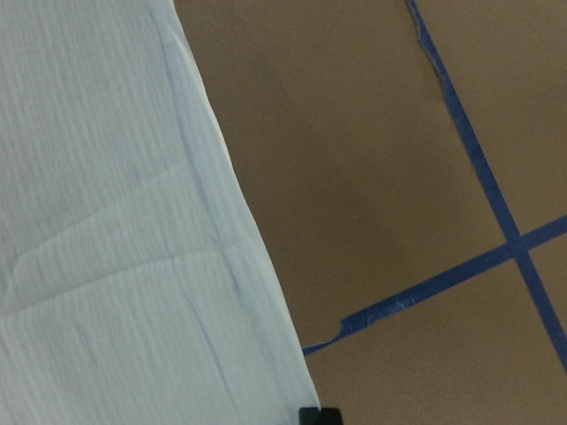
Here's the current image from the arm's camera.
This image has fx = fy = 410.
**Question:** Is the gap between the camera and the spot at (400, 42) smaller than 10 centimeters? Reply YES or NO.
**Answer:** NO

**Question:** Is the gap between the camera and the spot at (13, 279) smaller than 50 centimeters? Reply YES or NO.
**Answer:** YES

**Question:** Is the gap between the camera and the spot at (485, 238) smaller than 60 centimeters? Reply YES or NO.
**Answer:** YES

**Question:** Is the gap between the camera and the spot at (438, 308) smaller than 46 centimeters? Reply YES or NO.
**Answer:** YES

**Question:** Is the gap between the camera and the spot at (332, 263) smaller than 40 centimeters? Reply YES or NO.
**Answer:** YES

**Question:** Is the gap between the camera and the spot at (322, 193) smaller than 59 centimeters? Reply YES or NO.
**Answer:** YES

